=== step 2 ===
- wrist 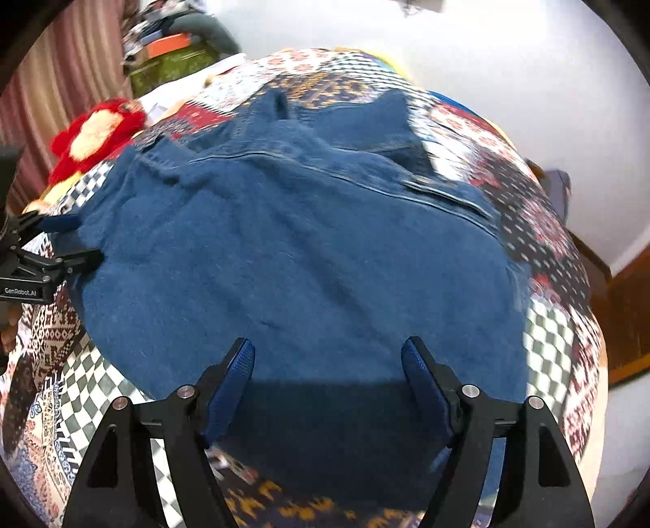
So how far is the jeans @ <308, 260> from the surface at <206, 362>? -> ~8.0cm
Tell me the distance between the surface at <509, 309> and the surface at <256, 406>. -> They're about 16.4cm apart.
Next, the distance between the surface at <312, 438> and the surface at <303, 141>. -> Looks like 19.1cm.
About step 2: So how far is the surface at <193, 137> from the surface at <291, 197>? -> Looks like 19.5cm.
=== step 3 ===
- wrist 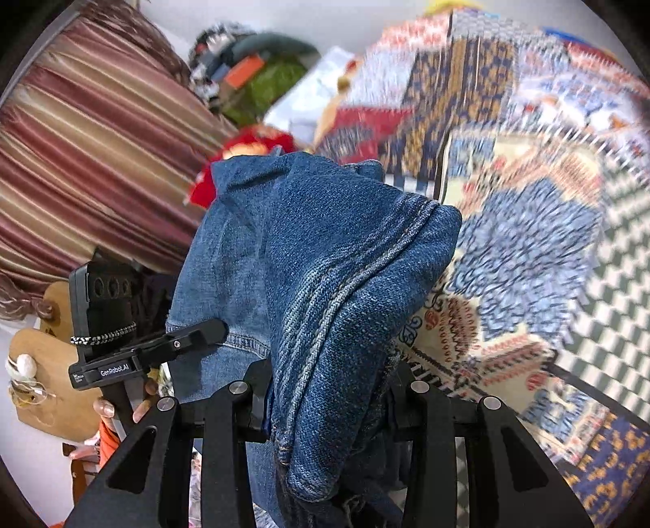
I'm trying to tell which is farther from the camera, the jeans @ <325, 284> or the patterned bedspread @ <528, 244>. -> The patterned bedspread sits farther back.
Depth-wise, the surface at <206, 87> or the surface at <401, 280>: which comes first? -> The surface at <401, 280>, I think.
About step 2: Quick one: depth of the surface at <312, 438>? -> It's roughly 9.8cm from the lens.
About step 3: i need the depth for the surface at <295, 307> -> 7.9cm or so.
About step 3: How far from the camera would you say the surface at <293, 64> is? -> The camera is 114.1cm from the surface at <293, 64>.
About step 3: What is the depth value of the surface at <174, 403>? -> 6.5cm from the camera.
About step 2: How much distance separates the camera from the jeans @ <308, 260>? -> Estimated at 14.1cm.
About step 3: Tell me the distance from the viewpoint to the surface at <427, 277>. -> Roughly 7.9cm.
